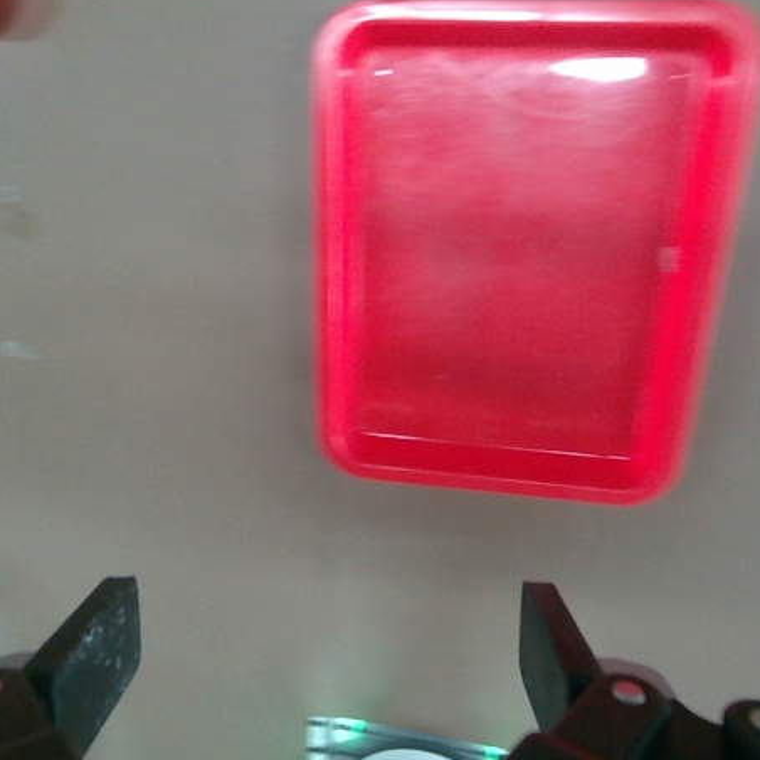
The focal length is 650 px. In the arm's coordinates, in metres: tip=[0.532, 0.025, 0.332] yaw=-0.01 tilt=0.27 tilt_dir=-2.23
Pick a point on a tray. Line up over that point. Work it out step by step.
Tray: pixel (535, 248)
Going straight down, the gripper lands at: (436, 290)
Error right in the picture ≈ 0.069 m
Error up in the picture ≈ 0.033 m
Picture right, in the arm's axes = (cos(yaw), sin(yaw)) = (cos(-0.01), sin(-0.01)) = (1.000, -0.010)
Picture up, in the arm's axes = (-sin(yaw), cos(yaw)) = (0.010, 1.000)
Move = error right × picture right + error up × picture up = 0.069 × (1.000, -0.010) + 0.033 × (0.010, 1.000) = (0.069, 0.032) m
New position = tip + move = (0.532, 0.025) + (0.069, 0.032) = (0.601, 0.057) m
Distance to move = √(0.069² + 0.032²) = 0.076 m
Lined up before the move (within 0.02 m)? 0.076 ≥ 0.02, so no
